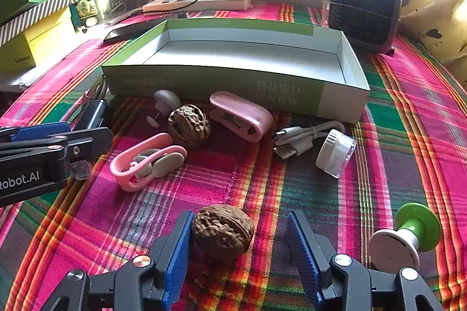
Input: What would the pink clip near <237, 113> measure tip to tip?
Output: approx. 4.8 cm
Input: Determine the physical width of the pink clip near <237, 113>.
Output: approx. 2.4 cm
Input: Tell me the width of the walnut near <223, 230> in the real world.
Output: approx. 2.9 cm
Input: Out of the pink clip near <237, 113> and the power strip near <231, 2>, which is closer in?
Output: the pink clip
